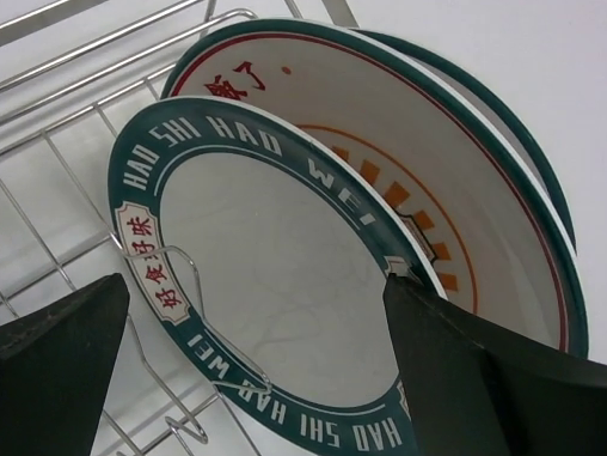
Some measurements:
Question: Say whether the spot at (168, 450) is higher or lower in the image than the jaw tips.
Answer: lower

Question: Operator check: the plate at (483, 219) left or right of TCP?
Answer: right

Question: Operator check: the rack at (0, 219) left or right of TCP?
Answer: left

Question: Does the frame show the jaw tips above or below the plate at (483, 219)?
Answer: below

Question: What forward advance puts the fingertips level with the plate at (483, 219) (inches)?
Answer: 0.4

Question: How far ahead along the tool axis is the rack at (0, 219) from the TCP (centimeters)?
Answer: 7.9

